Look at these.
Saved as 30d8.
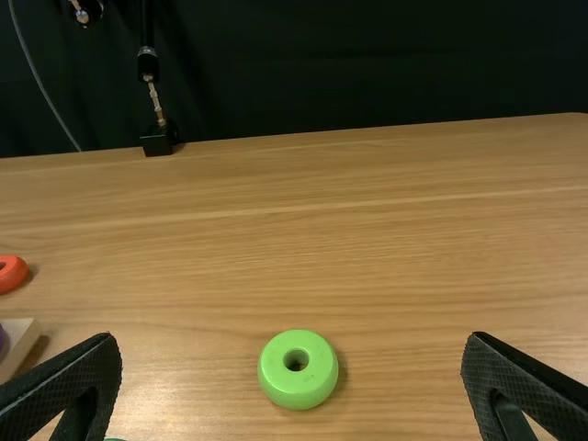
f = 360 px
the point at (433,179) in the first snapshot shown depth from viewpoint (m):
0.446
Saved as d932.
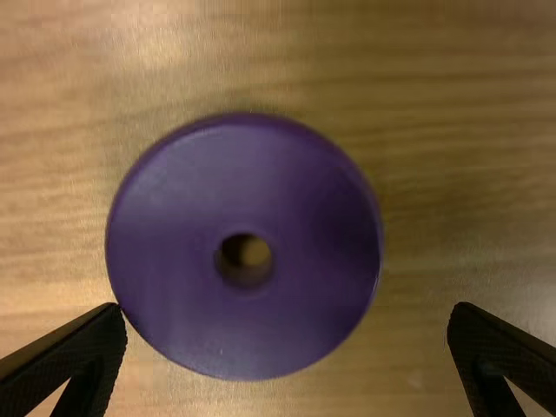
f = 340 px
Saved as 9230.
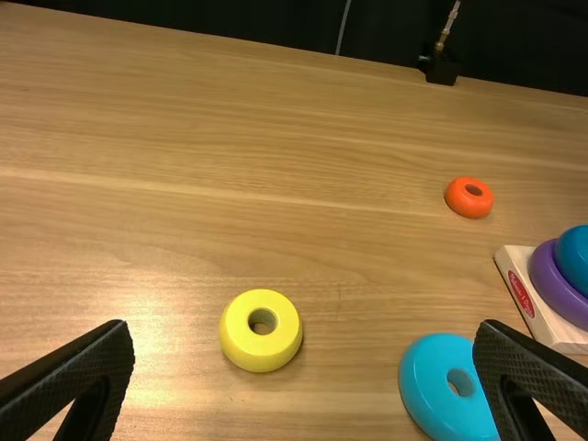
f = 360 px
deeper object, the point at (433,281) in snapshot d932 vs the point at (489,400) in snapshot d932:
point at (433,281) in snapshot d932
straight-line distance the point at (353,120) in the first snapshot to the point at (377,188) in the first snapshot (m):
0.300
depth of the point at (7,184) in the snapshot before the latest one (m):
0.099
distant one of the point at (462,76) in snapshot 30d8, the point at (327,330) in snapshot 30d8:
point at (462,76) in snapshot 30d8
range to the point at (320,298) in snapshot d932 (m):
0.090
